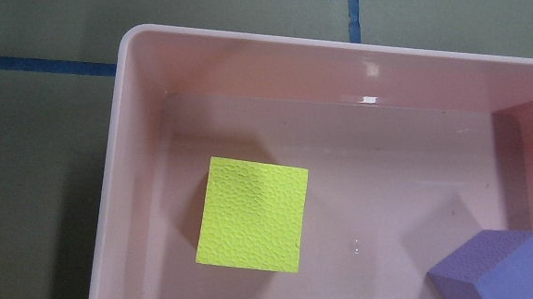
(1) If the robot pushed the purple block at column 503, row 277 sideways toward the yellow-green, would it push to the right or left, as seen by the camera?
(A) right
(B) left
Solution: B
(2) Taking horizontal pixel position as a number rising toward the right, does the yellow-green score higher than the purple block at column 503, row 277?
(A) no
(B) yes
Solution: A
